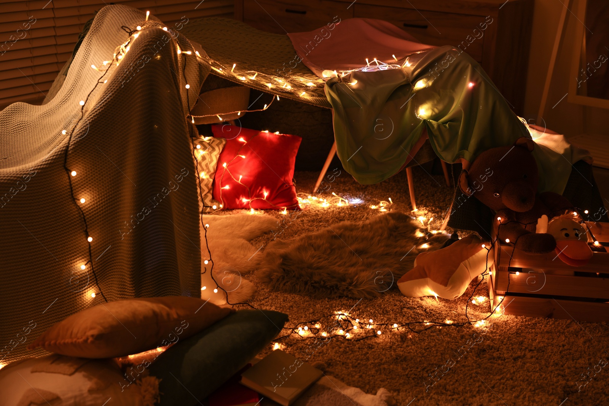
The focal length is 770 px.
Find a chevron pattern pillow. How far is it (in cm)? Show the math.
Location: (207, 170)
Edge pixels: (206, 212), (208, 137)
Span in pixels = √((208 - 206)² + (212 - 137)²) = 75 px
True span ≈ 38.3 cm
Distance from the camera = focal length · true span / span in pixels = 770 · 38.3 / 75 = 393.2 cm
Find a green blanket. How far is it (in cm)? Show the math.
Location: (431, 107)
Edge pixels: (332, 107), (568, 159)
Span in pixels = √((568 - 332)² + (159 - 107)²) = 242 px
True span ≈ 110.8 cm
Distance from the camera = focal length · true span / span in pixels = 770 · 110.8 / 242 = 352.5 cm
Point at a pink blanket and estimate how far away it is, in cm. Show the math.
Location: (353, 45)
Edge pixels: (296, 48), (434, 46)
Span in pixels = √((434 - 296)² + (48 - 46)²) = 138 px
True span ≈ 76.1 cm
Distance from the camera = focal length · true span / span in pixels = 770 · 76.1 / 138 = 424.6 cm
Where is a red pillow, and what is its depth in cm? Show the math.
Location: (255, 169)
Edge pixels: (214, 124), (293, 209)
Span in pixels = √((293 - 214)² + (209 - 124)²) = 116 px
True span ≈ 59.6 cm
Distance from the camera = focal length · true span / span in pixels = 770 · 59.6 / 116 = 395.6 cm
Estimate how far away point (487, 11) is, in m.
4.343
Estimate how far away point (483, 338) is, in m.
3.050
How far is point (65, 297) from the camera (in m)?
2.841
